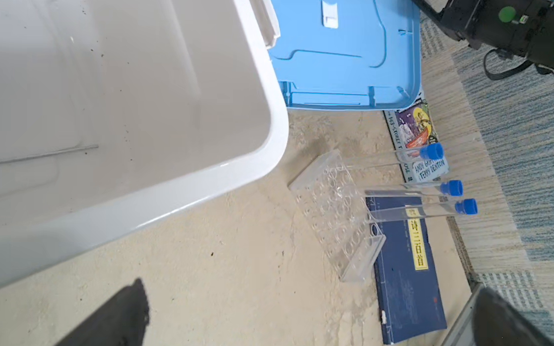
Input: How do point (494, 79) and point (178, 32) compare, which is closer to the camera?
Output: point (178, 32)
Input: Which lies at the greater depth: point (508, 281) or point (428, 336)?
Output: point (508, 281)
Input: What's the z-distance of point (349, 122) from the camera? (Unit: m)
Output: 0.518 m
